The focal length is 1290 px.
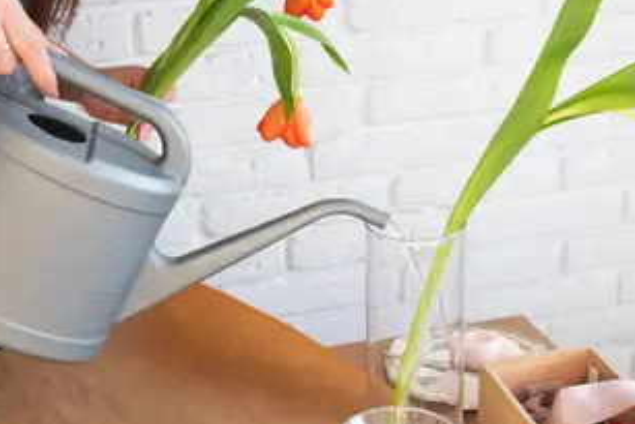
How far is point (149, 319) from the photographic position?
3.45 feet

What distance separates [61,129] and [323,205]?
16cm

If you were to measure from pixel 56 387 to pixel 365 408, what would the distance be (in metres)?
0.23

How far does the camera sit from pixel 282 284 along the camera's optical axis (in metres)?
1.41

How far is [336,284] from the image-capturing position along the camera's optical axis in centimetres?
143

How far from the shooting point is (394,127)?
4.52 ft

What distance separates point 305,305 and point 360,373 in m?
0.45

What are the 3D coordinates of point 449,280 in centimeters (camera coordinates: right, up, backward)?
(9, -4, -84)

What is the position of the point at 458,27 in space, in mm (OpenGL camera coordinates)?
(147, 193, -1364)

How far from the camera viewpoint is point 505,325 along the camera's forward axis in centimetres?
111

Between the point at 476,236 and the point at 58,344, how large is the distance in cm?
87

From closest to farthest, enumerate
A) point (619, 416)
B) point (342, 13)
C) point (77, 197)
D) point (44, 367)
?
1. point (77, 197)
2. point (619, 416)
3. point (44, 367)
4. point (342, 13)

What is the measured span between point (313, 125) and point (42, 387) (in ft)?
1.66

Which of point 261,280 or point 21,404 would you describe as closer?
point 21,404

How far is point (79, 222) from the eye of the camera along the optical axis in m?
0.63

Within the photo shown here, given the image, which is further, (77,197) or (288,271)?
(288,271)

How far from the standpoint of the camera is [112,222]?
2.10ft

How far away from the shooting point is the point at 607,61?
1.42 metres

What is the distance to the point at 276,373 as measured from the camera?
3.19 ft

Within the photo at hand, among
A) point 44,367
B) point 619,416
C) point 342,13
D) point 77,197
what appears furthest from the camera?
point 342,13

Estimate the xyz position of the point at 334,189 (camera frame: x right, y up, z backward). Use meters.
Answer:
(0.02, 0.02, -1.38)

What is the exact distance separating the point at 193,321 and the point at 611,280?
2.22 feet

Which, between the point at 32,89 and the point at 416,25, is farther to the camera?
the point at 416,25
